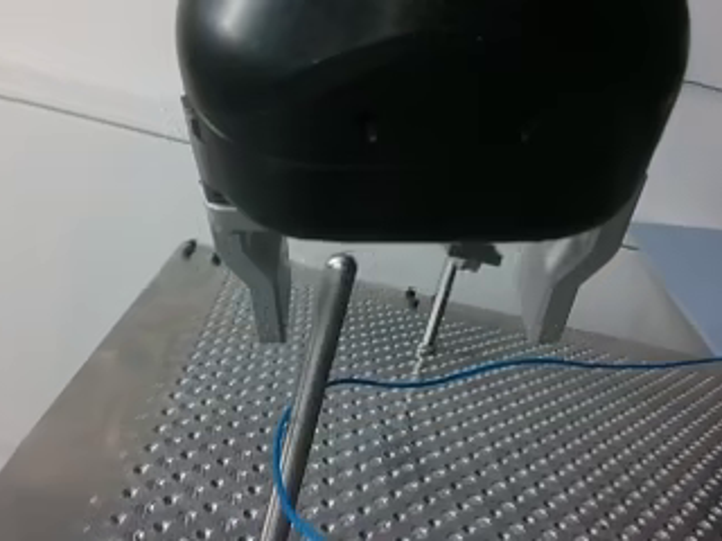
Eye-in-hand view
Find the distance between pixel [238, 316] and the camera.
In this image, the depth of pixel [238, 316] is roughly 22.7 in.
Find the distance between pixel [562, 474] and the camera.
In this image, the depth of pixel [562, 474] is roughly 18.1 in.
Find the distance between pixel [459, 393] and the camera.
In this image, the depth of pixel [459, 393] is roughly 21.3 in.
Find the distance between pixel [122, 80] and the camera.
In this image, the depth of pixel [122, 80] is roughly 41.4 in.
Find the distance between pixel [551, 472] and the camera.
In this image, the depth of pixel [551, 472] is roughly 18.0 in.
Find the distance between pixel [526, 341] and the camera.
In this image, the depth of pixel [526, 341] is roughly 27.7 in.
